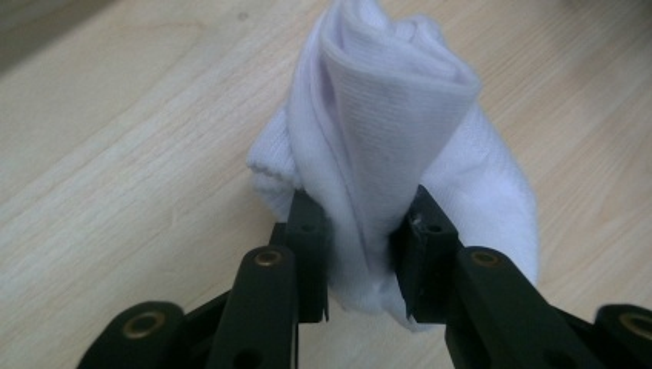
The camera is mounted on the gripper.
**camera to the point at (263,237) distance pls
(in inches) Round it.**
5

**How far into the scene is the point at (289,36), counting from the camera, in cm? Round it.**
12

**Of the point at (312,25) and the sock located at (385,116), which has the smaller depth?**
sock located at (385,116)

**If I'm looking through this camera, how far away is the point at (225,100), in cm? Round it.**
12

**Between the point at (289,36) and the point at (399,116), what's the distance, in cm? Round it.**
7

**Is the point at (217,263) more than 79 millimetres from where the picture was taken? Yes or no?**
Yes

